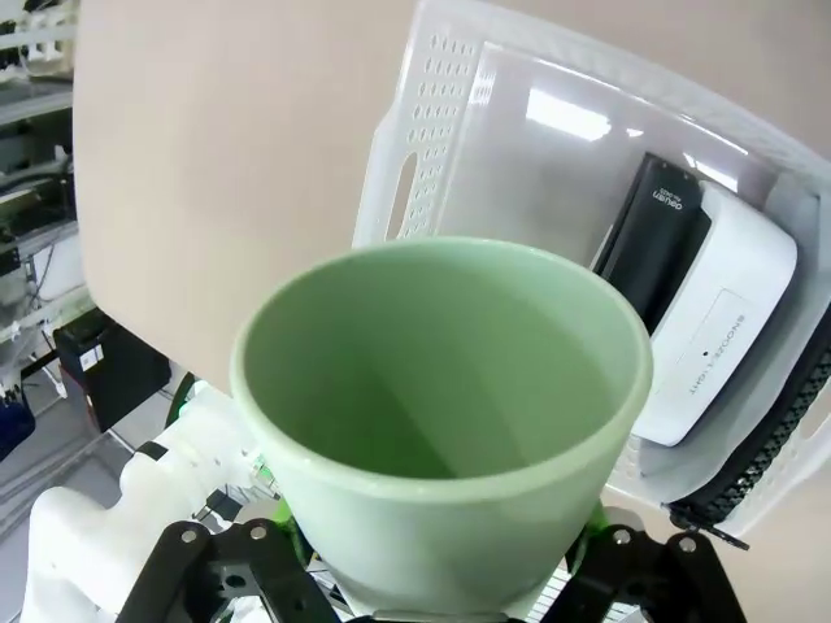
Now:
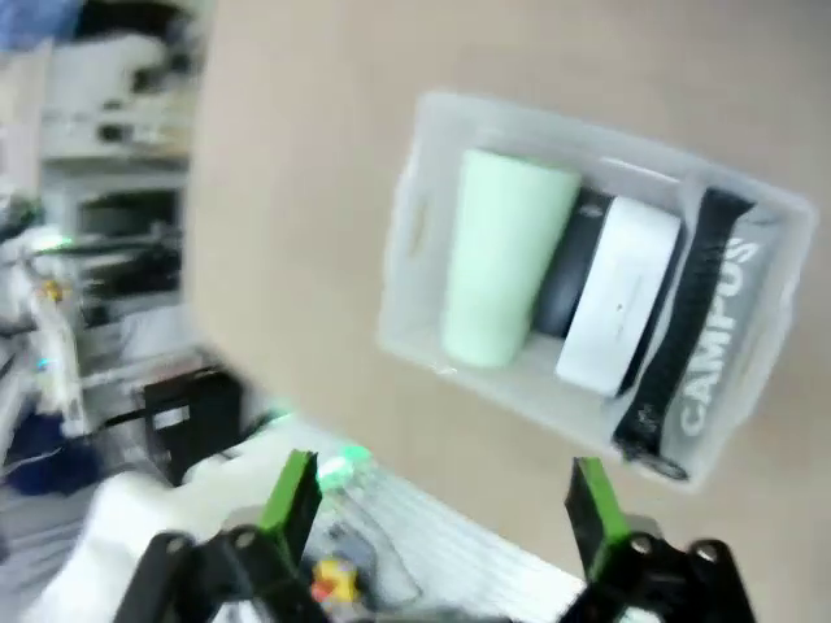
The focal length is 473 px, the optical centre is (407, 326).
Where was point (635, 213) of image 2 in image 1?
[747, 228]
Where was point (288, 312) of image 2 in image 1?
[192, 288]
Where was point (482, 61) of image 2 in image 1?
out of view
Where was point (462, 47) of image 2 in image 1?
out of view
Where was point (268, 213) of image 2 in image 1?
[149, 166]
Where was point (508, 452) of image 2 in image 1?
hidden
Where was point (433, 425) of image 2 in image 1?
hidden
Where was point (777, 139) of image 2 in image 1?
out of view
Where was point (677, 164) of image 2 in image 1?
[778, 143]
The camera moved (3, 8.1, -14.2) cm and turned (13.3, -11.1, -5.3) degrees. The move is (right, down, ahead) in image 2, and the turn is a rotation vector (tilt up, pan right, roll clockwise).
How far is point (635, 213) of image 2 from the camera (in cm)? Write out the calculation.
Match in image 1: (747, 228)
Lens distortion: too large to triangulate
Depth by eye ~ 27.9 cm
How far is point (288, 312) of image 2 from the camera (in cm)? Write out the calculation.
Match in image 1: (192, 288)
Lens distortion: too large to triangulate
Depth by eye ~ 67.6 cm
